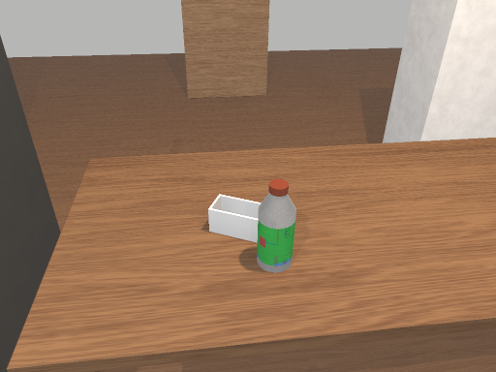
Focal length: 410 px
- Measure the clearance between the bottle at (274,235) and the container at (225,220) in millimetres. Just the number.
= 20
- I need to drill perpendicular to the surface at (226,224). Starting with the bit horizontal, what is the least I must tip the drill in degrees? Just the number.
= 0
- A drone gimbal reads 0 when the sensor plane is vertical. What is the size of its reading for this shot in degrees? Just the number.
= 33
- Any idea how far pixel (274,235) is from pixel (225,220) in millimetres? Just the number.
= 134
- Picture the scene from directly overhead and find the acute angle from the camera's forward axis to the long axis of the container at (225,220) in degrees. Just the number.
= 71
